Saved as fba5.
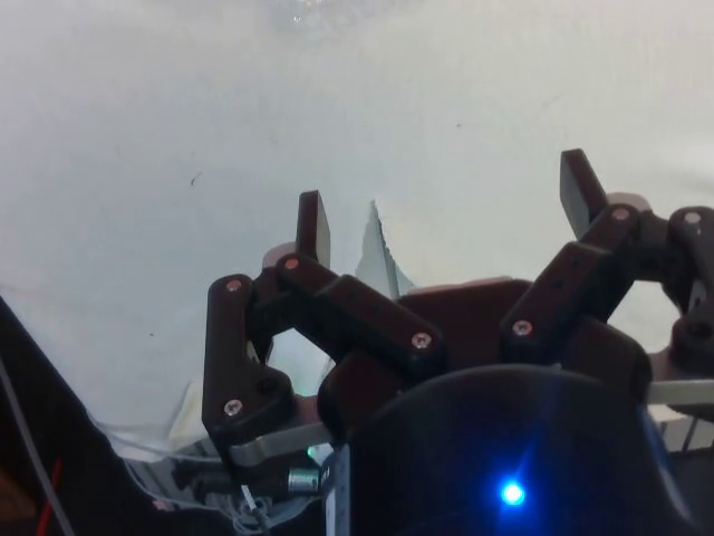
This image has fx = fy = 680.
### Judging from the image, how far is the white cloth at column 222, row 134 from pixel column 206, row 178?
about 1.8 inches

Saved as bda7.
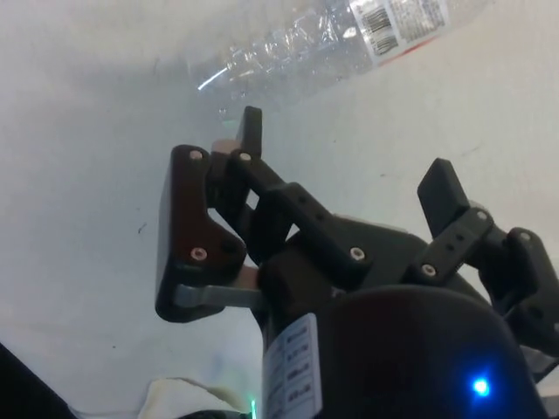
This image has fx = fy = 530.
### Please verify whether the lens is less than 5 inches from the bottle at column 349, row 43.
no

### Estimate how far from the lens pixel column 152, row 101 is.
about 15.7 inches

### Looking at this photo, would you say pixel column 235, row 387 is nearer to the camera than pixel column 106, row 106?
no

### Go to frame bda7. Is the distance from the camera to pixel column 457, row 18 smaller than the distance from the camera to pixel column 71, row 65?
yes

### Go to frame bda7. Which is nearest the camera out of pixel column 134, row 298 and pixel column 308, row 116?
pixel column 308, row 116

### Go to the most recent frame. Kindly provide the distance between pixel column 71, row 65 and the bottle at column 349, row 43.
about 7.8 inches

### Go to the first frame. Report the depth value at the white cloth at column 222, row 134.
about 21.5 inches

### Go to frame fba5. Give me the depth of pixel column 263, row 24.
about 19.1 inches

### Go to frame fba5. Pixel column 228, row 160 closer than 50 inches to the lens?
yes

